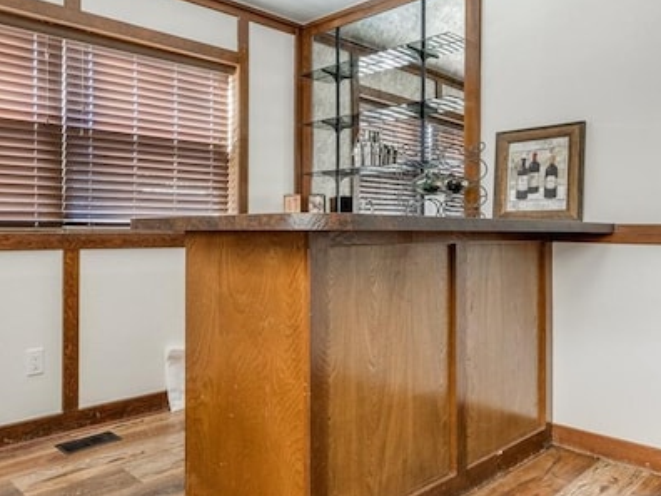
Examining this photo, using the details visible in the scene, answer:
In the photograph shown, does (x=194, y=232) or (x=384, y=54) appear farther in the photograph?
(x=384, y=54)

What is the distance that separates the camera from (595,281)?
2.83m

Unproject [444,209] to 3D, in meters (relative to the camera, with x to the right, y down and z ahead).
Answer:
(0.64, -0.22, 3.39)

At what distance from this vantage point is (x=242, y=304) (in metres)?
1.86

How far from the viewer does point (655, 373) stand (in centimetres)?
268

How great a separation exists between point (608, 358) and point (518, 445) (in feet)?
1.89

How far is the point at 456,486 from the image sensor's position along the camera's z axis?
2290 millimetres

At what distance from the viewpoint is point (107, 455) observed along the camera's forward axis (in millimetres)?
2567

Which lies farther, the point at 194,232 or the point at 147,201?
the point at 147,201

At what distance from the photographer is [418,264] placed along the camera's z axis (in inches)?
81.9

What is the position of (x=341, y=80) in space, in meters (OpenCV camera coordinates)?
(0.06, -1.14, 3.93)

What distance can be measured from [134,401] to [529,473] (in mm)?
1959

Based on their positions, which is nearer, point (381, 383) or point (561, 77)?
point (381, 383)

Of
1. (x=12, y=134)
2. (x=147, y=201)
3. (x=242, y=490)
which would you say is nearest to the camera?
(x=242, y=490)

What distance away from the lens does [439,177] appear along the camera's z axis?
3061 mm

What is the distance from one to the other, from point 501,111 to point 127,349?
234 cm

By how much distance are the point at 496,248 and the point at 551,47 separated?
1.10 metres

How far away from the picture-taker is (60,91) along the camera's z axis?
280 centimetres

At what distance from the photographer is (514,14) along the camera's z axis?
9.89 feet

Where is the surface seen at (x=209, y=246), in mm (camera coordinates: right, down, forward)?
(-421, -6, 1970)

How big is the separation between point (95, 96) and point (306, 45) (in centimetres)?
161

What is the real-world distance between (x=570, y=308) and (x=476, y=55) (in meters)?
1.37

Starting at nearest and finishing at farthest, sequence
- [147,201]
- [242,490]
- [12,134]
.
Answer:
[242,490] → [12,134] → [147,201]
